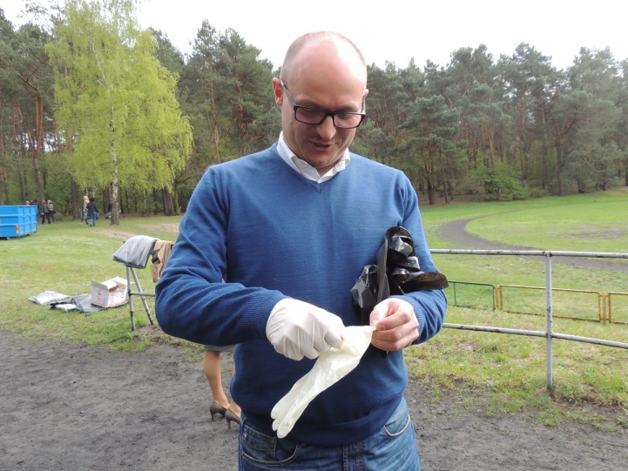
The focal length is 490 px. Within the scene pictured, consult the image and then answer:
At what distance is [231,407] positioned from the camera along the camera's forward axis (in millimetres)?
4106

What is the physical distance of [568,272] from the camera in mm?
17009

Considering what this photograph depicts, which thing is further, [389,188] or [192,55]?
[192,55]

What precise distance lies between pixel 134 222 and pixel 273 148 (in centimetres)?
3350

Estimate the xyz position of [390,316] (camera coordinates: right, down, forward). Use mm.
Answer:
(203, 215, 1305)

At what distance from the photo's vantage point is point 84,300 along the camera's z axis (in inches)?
353

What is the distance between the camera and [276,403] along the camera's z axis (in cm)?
139

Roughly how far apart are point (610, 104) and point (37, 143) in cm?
5397

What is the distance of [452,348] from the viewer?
17.3ft

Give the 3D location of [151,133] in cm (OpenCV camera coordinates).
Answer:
(-977, -615, 2993)

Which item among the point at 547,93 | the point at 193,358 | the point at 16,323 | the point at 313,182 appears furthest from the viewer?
the point at 547,93

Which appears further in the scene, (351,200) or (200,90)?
(200,90)

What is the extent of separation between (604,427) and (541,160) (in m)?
65.0

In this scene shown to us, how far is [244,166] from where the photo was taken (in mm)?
1556

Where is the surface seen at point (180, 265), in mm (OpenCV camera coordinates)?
(-360, 80, 1338)

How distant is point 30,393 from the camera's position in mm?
5061

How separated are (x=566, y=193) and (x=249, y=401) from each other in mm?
64413

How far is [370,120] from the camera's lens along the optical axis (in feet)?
160

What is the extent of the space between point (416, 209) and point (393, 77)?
1971 inches

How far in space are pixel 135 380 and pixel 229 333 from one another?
15.0 feet

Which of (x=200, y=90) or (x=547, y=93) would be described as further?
(x=547, y=93)

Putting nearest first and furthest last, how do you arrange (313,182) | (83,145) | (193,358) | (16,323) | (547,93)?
(313,182)
(193,358)
(16,323)
(83,145)
(547,93)

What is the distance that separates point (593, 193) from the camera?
56061 millimetres
